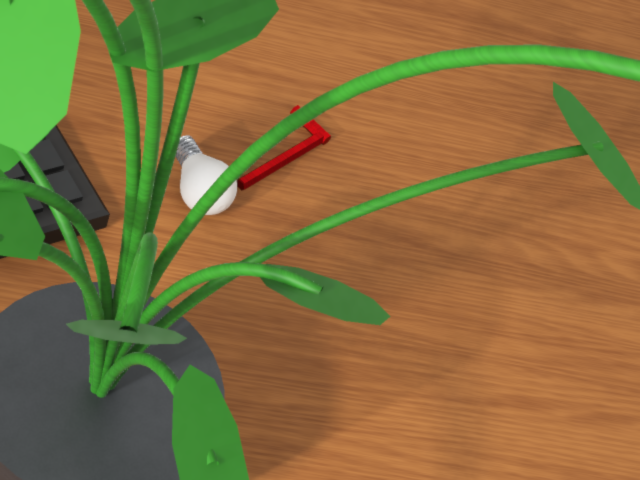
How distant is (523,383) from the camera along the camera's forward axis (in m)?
0.625

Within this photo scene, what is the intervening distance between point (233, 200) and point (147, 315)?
0.680 feet

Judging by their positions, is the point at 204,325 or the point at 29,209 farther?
the point at 204,325

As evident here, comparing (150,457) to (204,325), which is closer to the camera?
(150,457)

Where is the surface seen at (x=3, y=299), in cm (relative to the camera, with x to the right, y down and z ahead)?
(-13.4, 2.5, 57.1)

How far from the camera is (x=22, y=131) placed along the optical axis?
0.225 meters

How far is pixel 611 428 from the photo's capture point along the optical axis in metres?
0.624

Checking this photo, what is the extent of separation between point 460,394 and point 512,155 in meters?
0.161

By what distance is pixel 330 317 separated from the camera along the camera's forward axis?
61.6 cm

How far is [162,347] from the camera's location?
0.483m

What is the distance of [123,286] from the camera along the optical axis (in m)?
0.412

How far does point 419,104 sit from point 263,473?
0.809ft

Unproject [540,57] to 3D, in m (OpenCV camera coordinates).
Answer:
(0.044, -0.036, 0.267)

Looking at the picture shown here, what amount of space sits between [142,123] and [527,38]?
0.816 feet

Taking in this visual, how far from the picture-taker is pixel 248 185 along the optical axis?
64.4 centimetres

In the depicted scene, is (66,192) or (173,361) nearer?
(173,361)

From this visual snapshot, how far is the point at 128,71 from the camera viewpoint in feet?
1.059
